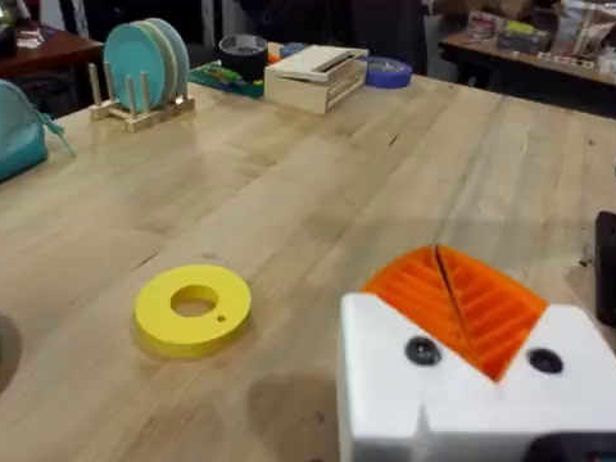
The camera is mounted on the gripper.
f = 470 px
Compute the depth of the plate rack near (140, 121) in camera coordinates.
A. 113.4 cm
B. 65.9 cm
B
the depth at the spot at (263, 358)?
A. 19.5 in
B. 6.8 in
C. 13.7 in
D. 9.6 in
C
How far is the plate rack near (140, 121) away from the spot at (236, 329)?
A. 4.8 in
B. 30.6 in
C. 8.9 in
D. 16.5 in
D
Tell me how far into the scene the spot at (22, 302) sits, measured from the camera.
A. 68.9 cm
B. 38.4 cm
B
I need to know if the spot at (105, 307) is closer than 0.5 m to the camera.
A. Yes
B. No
A
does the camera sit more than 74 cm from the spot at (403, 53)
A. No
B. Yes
B
